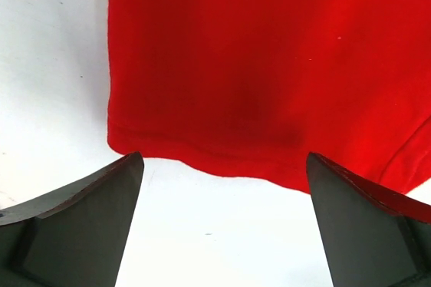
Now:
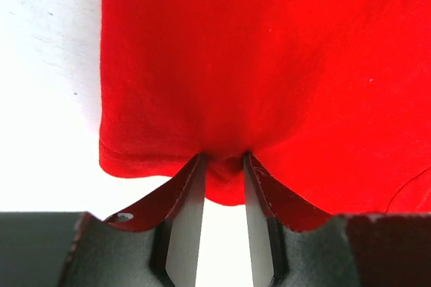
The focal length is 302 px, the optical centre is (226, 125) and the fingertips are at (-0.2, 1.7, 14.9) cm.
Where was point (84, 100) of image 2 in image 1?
[89, 82]
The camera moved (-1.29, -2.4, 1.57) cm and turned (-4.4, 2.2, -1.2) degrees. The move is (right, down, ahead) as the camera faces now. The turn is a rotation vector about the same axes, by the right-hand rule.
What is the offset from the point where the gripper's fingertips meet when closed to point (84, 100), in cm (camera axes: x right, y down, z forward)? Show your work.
Match in image 1: (89, 82)
Lens distortion: small
With the camera's turn undone = (89, 82) rotated by (4.4, -2.2, 1.2) degrees = (74, 54)
Shift in y = 54 - 100 = -46 px
Pixels from centre = 54 - 125 = -71 px
Depth = (focal length · move down - pixels from centre · move ahead) / shift = (302 · (-2.4) - (-71) · 1.57) / (-46) = (-724.8 - (-111.47)) / (-46) = -613.33 / (-46) = 13.3 cm
Right of the camera = (x - centre x) · depth / focal length = (84 - 226) · 13.3 / 302 = -6.3 cm
Down from the camera = (y - centre y) · depth / focal length = (100 - 125) · 13.3 / 302 = -1.1 cm
Offset = (right, down, depth) - fingertips = (-6.3, -1.1, 13.3) - (-0.2, 1.7, 14.9) = (-6.1, -2.8, -1.6) cm
Would the fingertips close on that exact spot? no
